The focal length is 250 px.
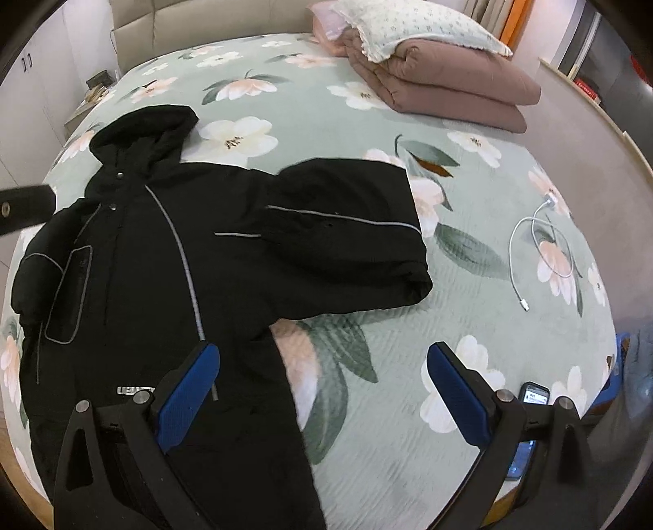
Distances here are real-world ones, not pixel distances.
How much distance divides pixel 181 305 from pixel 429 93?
72.8 centimetres

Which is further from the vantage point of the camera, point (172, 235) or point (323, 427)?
point (172, 235)

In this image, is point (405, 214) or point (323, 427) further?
point (405, 214)

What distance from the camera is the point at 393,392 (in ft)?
0.88

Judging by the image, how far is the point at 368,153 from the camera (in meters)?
0.45

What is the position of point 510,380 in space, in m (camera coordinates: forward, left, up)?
(0.282, -0.280, -0.168)

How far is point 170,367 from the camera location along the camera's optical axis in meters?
0.23

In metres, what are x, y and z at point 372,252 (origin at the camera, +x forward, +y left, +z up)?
(0.287, -0.052, 0.021)

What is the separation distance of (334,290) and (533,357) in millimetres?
365

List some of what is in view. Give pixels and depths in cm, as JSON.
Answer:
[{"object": "bed", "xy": [469, 252], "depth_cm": 37.2}]

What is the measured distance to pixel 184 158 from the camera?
40.5 centimetres

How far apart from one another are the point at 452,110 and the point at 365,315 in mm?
657

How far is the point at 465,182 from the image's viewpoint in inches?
17.85

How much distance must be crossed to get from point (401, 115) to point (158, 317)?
0.68 m

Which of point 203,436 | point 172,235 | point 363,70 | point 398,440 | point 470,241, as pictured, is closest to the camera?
point 203,436

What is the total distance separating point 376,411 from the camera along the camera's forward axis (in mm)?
258

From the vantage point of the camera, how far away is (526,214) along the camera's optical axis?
0.45m

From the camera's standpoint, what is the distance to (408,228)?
0.997 ft
